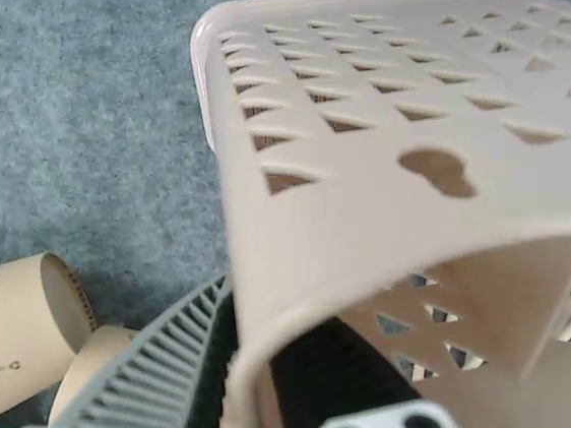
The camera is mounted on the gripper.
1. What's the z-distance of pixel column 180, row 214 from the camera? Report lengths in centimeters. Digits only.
23
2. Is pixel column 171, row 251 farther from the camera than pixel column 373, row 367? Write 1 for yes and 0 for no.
1
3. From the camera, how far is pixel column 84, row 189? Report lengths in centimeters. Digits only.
22
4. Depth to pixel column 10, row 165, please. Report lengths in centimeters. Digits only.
22
